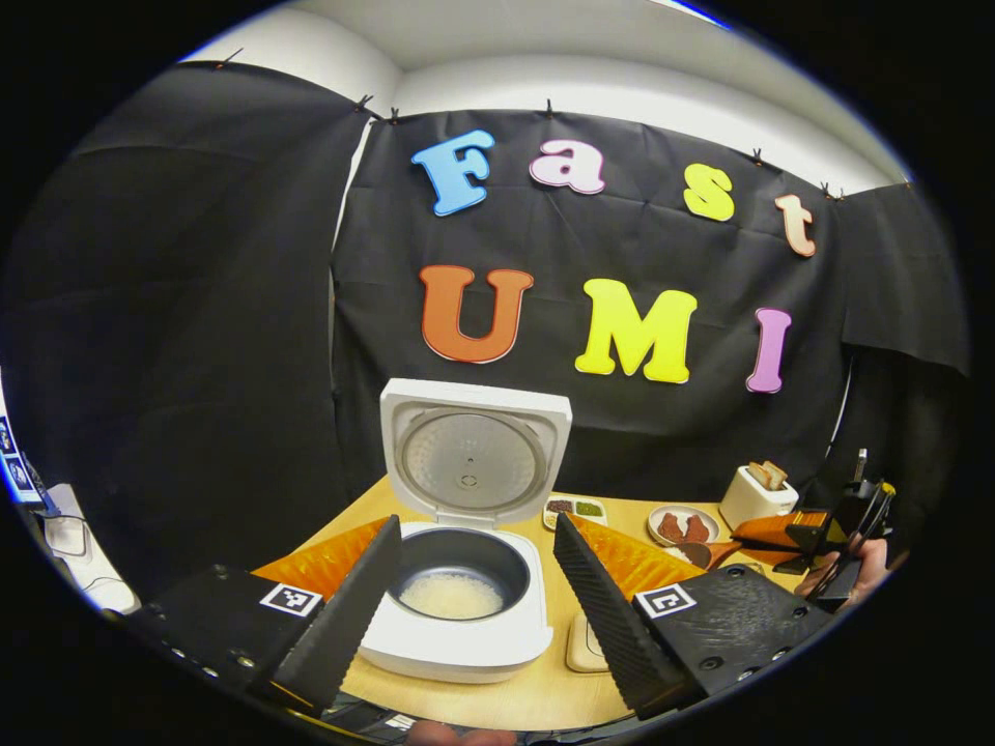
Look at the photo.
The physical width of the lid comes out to 22.2 centimetres.
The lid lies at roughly 38.9 centimetres from the camera.
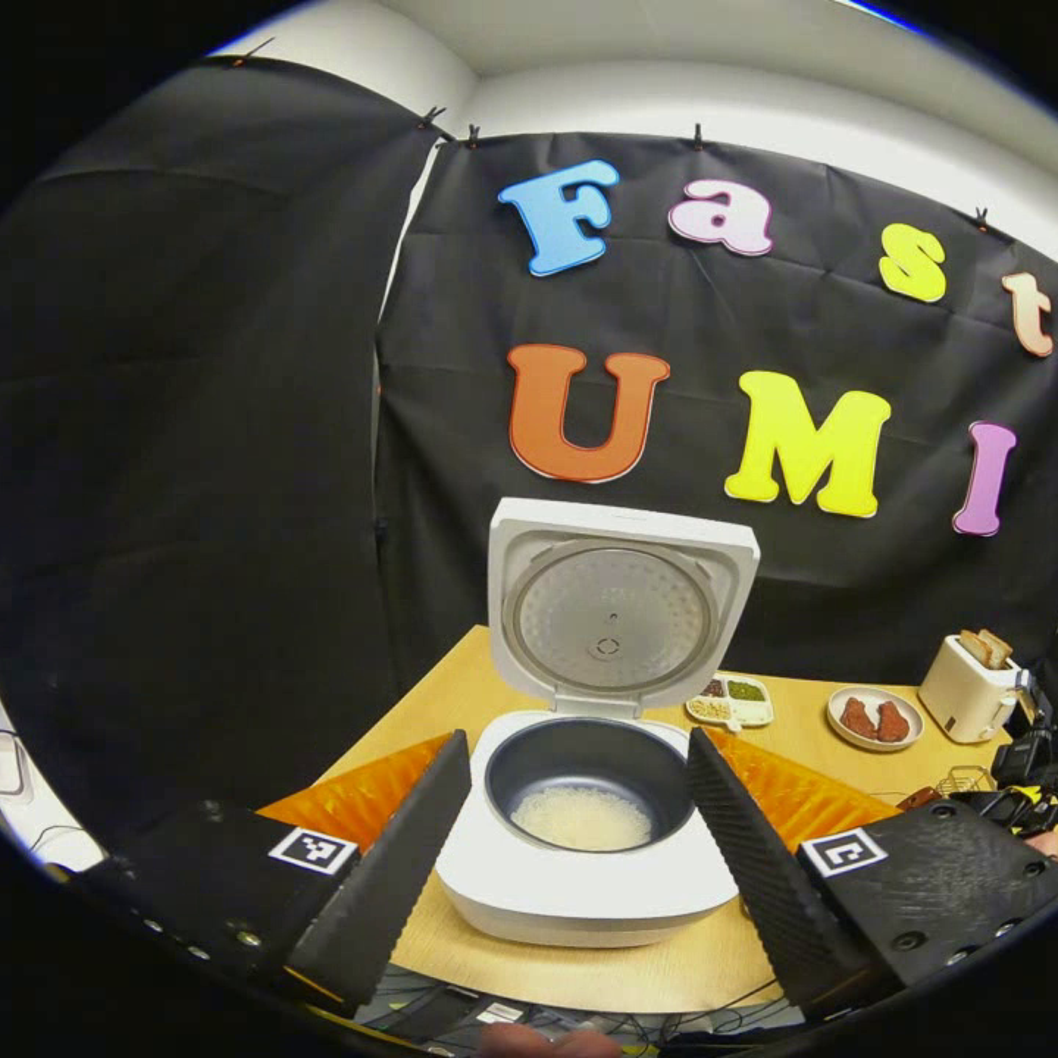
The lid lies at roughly 39.5 centimetres from the camera.
